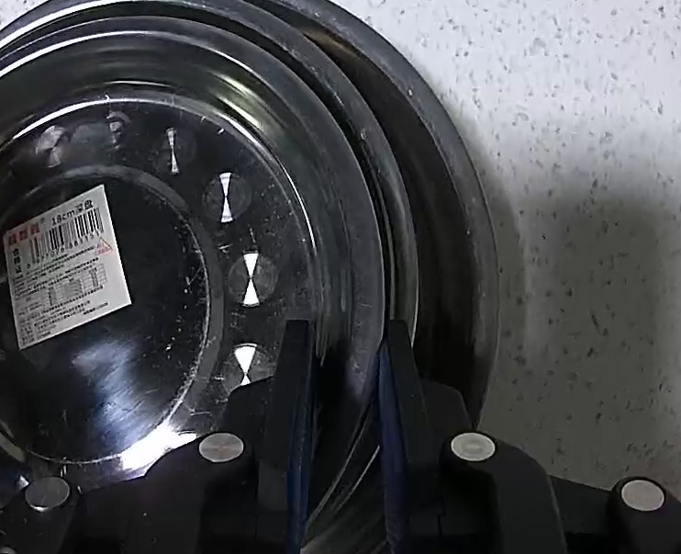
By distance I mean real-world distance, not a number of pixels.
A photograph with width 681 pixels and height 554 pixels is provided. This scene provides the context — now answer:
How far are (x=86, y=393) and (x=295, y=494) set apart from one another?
0.079m

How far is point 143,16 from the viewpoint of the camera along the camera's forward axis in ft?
0.419

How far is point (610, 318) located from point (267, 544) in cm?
10.0

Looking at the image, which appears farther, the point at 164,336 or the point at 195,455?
the point at 164,336

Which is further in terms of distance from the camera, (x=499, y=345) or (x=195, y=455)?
(x=499, y=345)

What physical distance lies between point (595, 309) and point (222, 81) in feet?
0.353

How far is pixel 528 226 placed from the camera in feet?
0.442

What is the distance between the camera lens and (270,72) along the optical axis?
124 millimetres

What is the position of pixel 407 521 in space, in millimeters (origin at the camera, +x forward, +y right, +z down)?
(72, 9, 34)

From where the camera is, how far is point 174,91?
0.132 meters

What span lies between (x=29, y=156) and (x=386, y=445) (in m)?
0.124

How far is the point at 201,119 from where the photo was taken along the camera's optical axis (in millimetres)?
132

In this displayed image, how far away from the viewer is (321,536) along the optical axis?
0.108 m

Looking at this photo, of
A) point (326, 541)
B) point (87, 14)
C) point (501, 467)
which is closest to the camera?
point (501, 467)

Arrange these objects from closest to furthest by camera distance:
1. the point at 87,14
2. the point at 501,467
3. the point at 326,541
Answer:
1. the point at 501,467
2. the point at 326,541
3. the point at 87,14

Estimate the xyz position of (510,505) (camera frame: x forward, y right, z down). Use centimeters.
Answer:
(6.8, 2.2, 3.1)

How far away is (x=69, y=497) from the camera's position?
0.223ft

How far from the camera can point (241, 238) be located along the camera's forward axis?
130mm

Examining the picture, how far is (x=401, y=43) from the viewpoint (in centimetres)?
14.5

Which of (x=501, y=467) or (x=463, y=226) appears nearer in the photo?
(x=501, y=467)

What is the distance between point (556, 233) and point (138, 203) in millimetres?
106

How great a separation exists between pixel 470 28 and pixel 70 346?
138 mm

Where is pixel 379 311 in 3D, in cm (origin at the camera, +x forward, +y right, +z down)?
(11.3, 0.8, 0.7)
